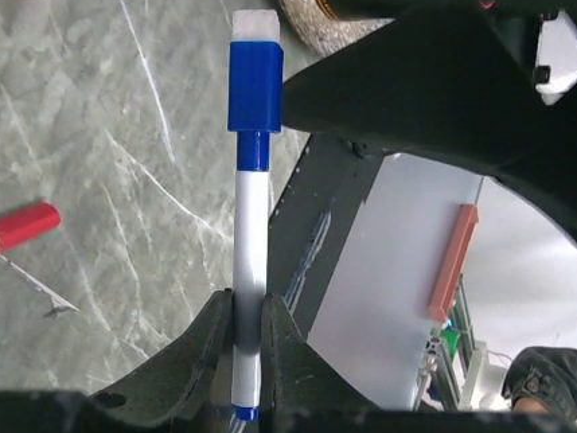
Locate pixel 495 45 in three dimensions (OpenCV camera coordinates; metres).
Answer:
(0.068, -0.056, 0.176)

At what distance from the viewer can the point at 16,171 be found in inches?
8.52

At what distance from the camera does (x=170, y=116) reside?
29.0 centimetres

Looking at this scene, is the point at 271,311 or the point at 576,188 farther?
the point at 576,188

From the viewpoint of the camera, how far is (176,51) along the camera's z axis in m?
0.289

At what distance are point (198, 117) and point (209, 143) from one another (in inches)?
0.71

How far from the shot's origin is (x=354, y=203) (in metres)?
0.509

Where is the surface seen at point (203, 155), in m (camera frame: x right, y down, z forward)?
(-0.051, -0.036, 0.317)

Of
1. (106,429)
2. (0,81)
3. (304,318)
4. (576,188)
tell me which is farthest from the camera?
(304,318)

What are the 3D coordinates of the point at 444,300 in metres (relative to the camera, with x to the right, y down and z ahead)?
(0.238, 0.129, 0.807)

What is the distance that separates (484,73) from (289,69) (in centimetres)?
23.2

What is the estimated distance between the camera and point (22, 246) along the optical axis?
221mm

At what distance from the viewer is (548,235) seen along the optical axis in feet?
3.864

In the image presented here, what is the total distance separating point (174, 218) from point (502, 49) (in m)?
0.193

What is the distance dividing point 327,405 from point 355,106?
0.402ft

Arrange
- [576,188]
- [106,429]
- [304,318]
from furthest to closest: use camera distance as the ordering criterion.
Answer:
[304,318] → [576,188] → [106,429]

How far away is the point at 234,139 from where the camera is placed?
34.2 cm

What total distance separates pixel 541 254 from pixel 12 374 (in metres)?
1.204

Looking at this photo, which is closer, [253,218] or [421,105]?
[253,218]

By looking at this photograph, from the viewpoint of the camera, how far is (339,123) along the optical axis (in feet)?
0.585

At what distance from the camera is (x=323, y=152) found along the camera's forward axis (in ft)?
1.456

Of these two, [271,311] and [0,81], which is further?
[0,81]

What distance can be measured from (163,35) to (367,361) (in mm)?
441
